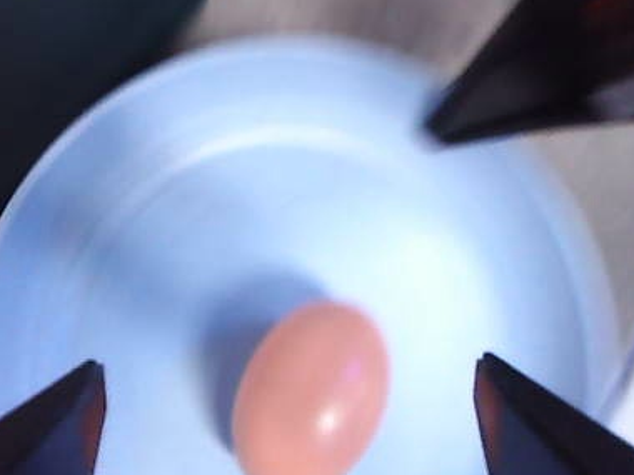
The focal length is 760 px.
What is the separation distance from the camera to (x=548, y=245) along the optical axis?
0.966ft

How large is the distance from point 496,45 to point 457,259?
0.332 feet

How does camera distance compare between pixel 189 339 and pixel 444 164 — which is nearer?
pixel 189 339

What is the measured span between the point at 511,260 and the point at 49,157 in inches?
6.78

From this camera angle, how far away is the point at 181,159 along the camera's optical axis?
273 millimetres

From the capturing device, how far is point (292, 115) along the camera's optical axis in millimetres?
282

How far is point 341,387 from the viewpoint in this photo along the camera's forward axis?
0.769ft

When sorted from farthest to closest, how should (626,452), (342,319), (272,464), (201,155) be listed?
1. (201,155)
2. (342,319)
3. (272,464)
4. (626,452)

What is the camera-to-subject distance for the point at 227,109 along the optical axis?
0.274m

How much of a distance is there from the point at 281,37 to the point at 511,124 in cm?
11.9

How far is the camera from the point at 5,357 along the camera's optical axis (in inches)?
9.50

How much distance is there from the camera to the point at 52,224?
250 mm

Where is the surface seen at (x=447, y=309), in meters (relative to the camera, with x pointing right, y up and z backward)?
(0.049, -0.027, -0.287)

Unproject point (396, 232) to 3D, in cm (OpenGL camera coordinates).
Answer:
(3.0, 0.2, -28.7)

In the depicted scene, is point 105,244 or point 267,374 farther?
point 105,244

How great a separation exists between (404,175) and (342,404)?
3.82 inches

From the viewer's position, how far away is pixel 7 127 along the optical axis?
0.263 m

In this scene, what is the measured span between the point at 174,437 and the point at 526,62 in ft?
0.539

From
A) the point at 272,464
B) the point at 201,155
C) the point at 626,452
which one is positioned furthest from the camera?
the point at 201,155

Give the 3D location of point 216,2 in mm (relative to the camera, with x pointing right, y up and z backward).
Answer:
(-40, 94, -298)

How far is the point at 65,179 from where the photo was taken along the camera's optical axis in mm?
250

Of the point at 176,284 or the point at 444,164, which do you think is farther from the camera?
the point at 444,164
